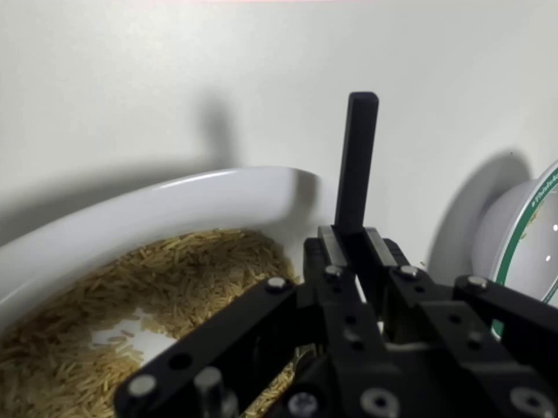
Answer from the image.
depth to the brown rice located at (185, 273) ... 19 cm
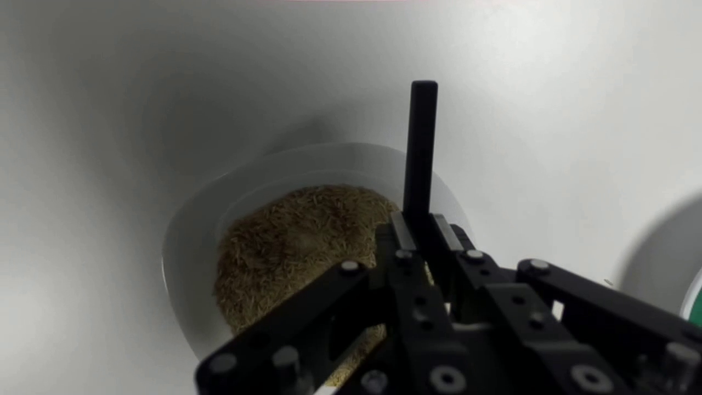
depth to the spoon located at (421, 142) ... 16 cm
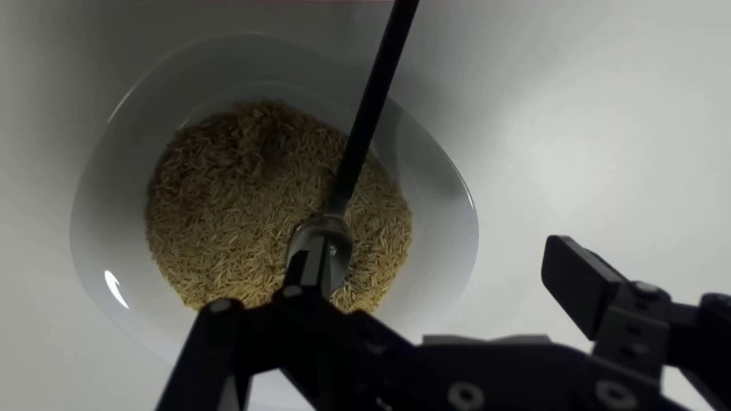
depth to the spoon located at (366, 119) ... 21 cm
